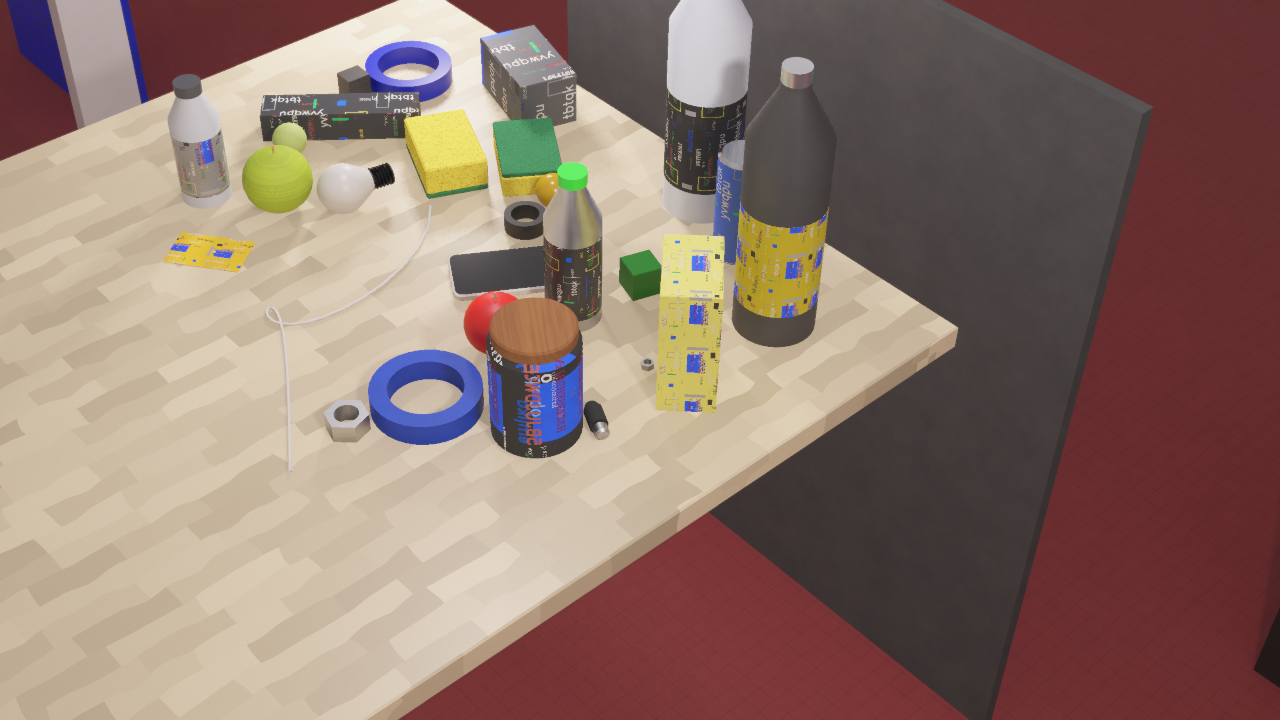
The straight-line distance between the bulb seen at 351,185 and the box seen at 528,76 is 0.27 metres.
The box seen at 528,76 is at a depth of 2.00 metres.
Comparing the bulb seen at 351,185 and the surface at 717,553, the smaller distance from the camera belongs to the bulb seen at 351,185.
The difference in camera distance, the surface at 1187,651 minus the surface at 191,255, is 0.81 metres.
